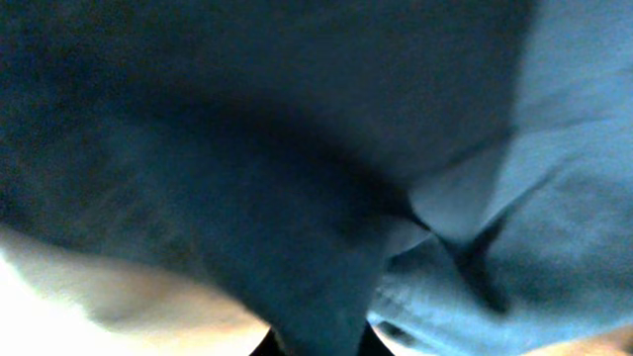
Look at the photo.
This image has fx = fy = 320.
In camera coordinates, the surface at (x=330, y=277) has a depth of 86mm.
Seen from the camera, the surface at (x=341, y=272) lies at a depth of 89mm.
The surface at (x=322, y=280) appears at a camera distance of 86mm.
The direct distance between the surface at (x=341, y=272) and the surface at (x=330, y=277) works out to 4mm.
